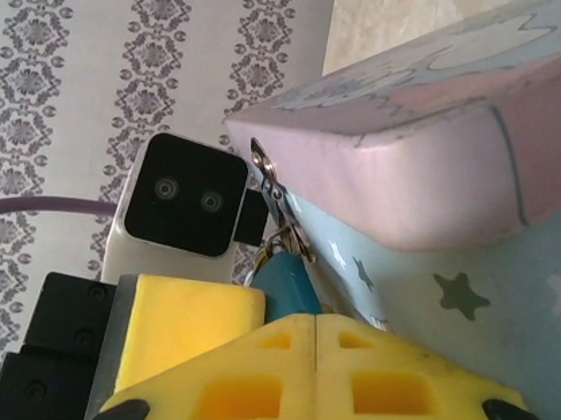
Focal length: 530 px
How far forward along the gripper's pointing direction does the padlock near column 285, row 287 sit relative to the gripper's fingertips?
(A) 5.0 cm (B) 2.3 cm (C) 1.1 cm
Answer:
B
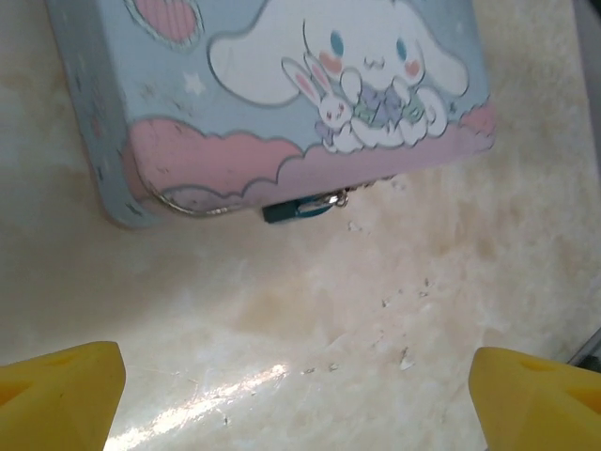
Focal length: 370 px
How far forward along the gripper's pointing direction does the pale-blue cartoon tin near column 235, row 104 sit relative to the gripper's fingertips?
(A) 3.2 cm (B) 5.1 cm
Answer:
A
